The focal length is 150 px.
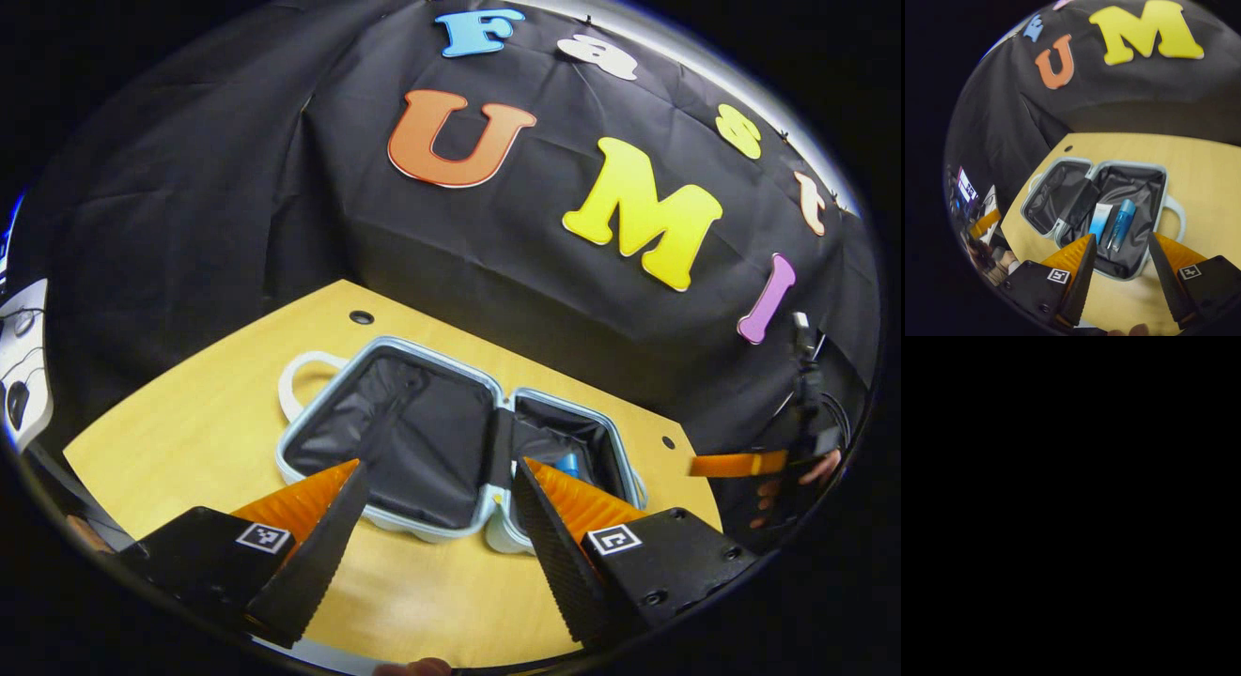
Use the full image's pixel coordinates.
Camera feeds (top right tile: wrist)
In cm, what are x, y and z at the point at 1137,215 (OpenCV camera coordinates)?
(14.3, 12.3, 31.1)

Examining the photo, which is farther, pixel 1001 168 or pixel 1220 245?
pixel 1001 168

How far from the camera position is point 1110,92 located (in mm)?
556

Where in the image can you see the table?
(1219, 196)

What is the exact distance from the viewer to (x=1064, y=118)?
0.69 metres

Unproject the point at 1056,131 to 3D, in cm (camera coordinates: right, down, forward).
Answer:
(-8.7, -20.2, 74.3)

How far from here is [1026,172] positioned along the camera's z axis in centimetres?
98.0

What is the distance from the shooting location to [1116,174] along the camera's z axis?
0.43m

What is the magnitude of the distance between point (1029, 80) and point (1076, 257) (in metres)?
0.73

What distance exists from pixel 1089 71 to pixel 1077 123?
282 millimetres

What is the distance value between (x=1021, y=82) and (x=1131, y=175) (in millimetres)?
655

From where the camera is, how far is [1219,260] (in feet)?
0.14

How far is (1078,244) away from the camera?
121 millimetres

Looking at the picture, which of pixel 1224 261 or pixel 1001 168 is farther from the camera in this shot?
pixel 1001 168

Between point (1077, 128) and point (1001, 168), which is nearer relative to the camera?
point (1077, 128)

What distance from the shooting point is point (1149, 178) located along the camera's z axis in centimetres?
36.5

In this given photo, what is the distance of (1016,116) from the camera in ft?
2.30

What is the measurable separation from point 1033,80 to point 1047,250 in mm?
733
